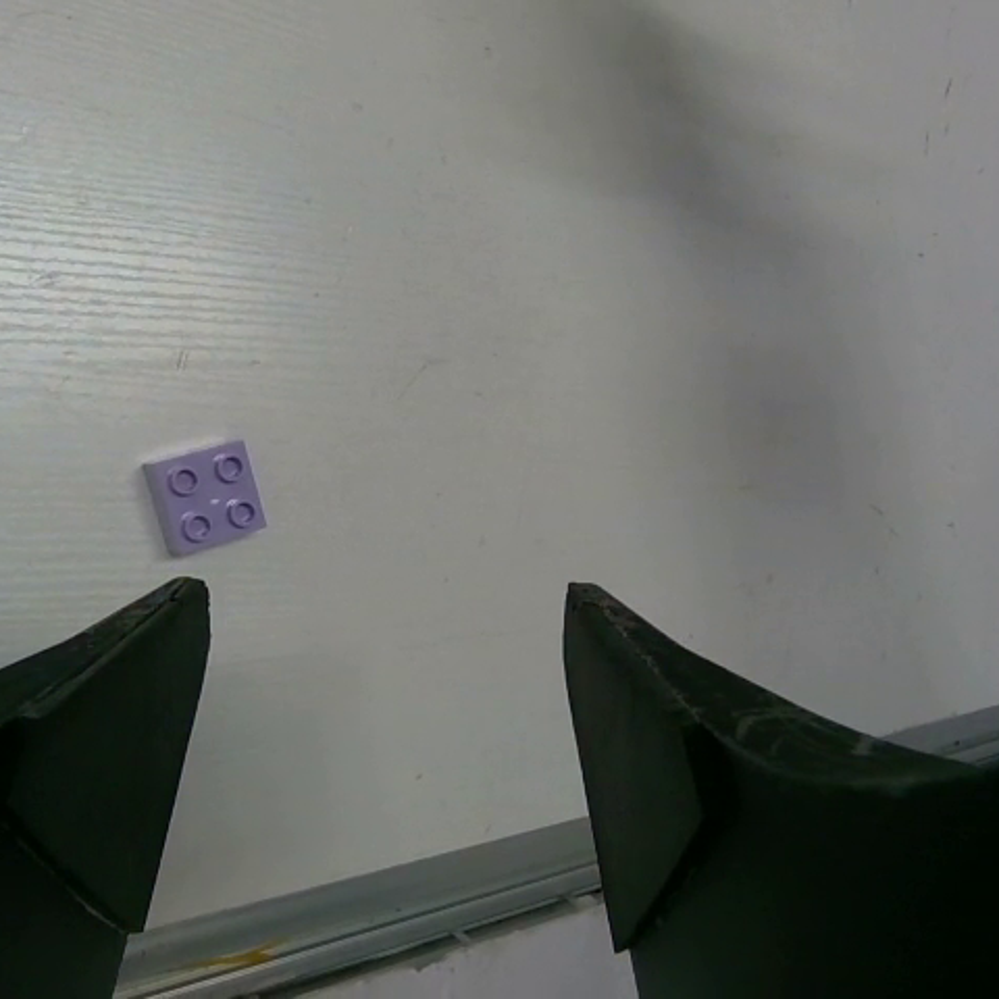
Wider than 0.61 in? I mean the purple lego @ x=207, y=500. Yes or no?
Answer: Yes
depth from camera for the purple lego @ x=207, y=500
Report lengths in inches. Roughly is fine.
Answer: 11 in
